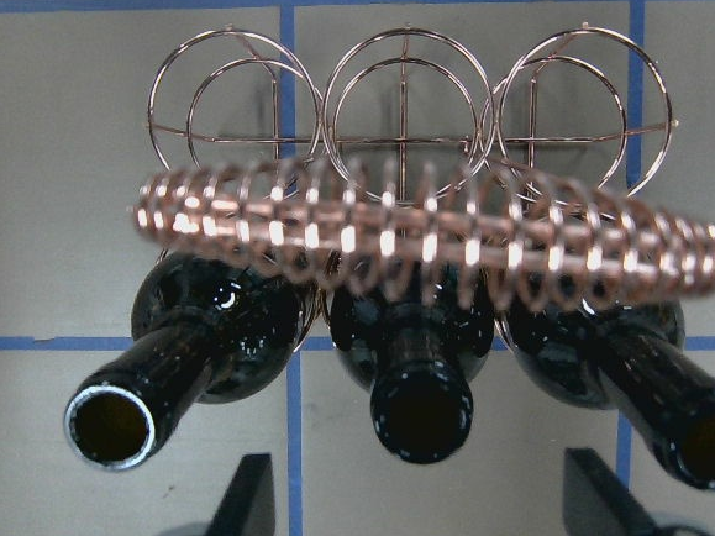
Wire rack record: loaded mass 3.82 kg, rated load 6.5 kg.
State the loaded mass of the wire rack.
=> The loaded mass of the wire rack is 3.82 kg.
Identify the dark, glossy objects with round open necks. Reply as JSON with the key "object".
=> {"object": "bottles"}
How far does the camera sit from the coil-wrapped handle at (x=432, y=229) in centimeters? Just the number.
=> 17.1
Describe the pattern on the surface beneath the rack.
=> Grid of blue lines
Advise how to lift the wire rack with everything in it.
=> Grip the top handle and keep it level.
